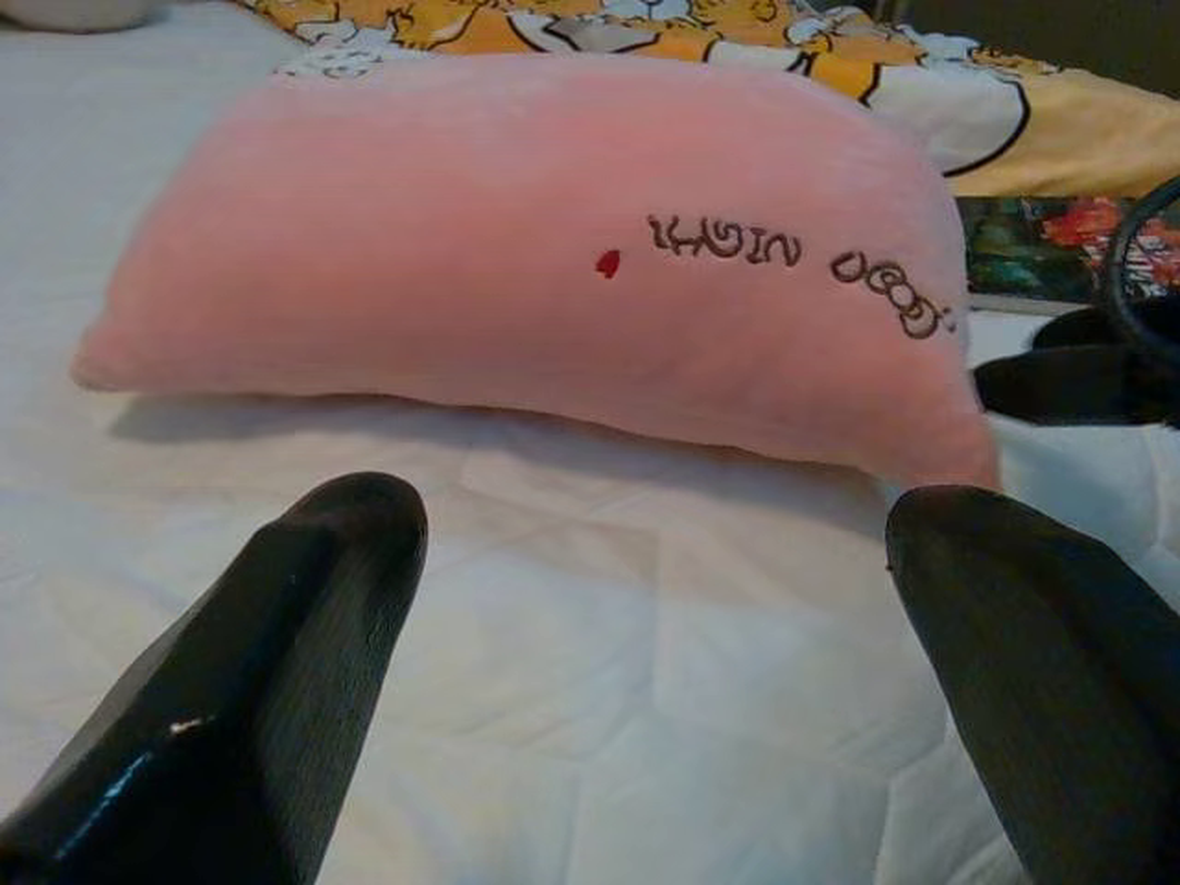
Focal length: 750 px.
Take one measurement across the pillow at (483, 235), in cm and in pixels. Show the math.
Actual span ≈ 32.3 cm
Edges: (161, 197), (963, 293)
Span in the image = √((963 - 161)² + (293 - 197)²) = 808 px
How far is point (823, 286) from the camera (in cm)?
26.5
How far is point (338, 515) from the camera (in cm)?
8.2
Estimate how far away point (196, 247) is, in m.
0.299
